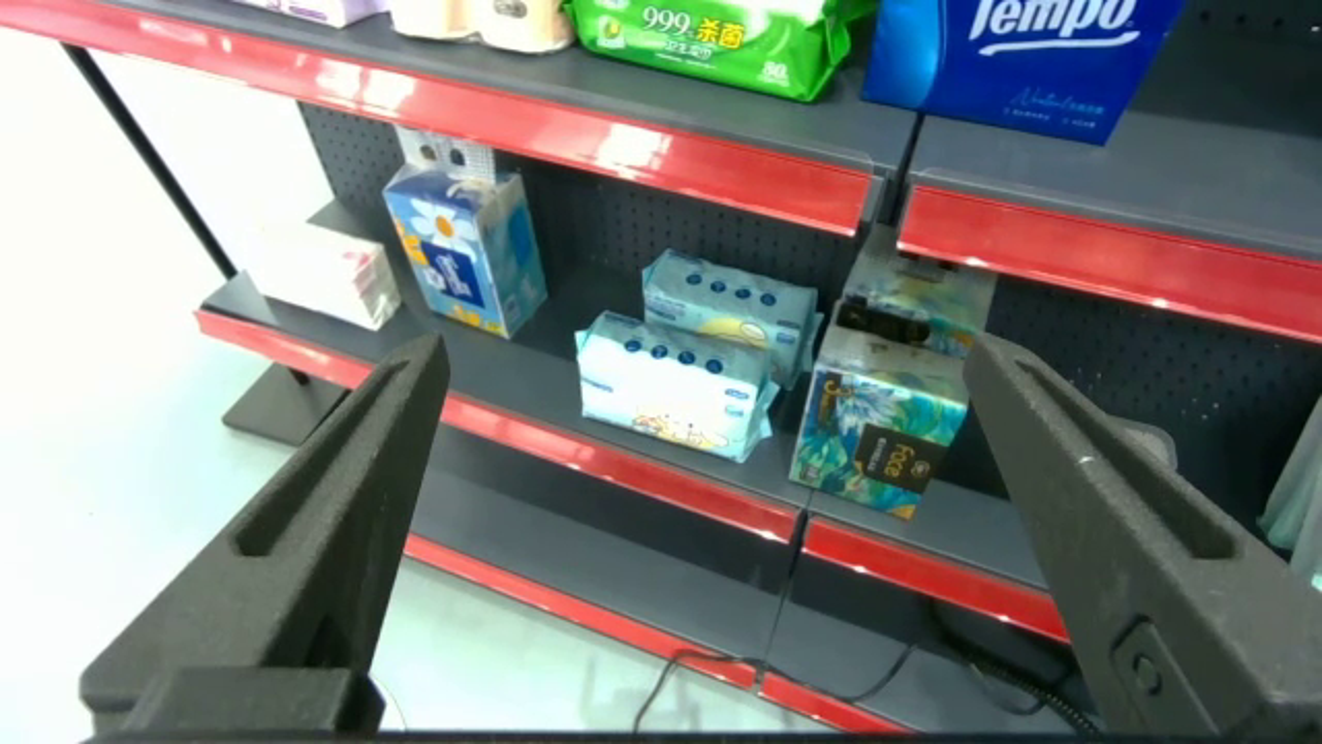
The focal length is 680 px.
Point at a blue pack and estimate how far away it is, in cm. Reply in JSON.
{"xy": [1029, 65], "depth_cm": 40.8}
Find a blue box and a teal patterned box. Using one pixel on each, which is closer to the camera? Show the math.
Blue box: pixel (461, 218), depth ≈ 72.9 cm
Teal patterned box: pixel (889, 395), depth ≈ 57.6 cm
Depths: 57.6 < 72.9
Closer to the camera: teal patterned box
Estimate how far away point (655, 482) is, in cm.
74.1
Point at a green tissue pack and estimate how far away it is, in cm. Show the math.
Location: (759, 44)
Opposite edges: (591, 50), (847, 50)
Size in the image = 847 − 591 = 256 px
True size ≈ 18.3 cm
Depth = focal length × true size ÷ size in the image = 680 × 18.3 ÷ 256 = 48.6 cm
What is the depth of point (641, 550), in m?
1.051
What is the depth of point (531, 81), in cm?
47.0
